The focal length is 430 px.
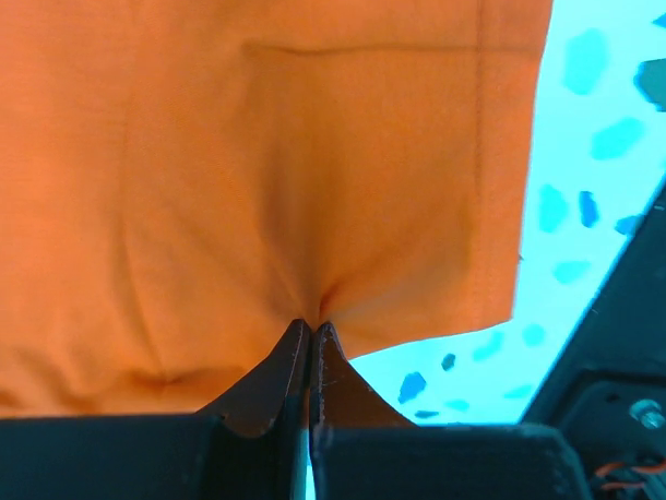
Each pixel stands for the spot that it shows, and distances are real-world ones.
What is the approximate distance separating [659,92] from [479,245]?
0.252 feet

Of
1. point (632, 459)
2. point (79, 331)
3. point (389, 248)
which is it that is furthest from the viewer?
point (632, 459)

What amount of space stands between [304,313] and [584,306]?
0.12 m

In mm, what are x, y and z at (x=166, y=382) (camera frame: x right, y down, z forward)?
(-76, 60, 192)

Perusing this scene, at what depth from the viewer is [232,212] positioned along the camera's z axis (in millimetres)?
155

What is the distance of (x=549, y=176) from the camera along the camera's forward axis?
0.15m

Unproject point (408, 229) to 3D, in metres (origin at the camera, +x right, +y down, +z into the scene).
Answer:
(0.028, -0.007, 0.156)

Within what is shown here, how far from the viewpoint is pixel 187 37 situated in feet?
0.42

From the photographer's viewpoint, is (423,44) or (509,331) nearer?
(423,44)

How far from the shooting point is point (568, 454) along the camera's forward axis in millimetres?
32

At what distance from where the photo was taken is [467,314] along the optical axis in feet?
0.58

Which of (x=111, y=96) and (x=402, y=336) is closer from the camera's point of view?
(x=111, y=96)

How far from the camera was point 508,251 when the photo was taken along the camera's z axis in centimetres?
16.5

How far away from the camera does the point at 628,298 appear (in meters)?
0.18

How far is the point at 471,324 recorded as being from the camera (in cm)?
17.8

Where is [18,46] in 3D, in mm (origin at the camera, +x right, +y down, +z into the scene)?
(-94, -61, 127)

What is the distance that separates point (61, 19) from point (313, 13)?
0.07 m

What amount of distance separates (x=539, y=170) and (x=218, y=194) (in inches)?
4.56

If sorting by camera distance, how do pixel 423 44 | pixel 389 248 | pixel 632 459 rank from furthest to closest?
pixel 632 459 > pixel 389 248 > pixel 423 44

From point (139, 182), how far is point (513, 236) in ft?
0.46

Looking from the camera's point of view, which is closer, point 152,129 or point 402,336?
point 152,129

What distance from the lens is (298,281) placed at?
0.534 ft

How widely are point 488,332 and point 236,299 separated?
112 millimetres
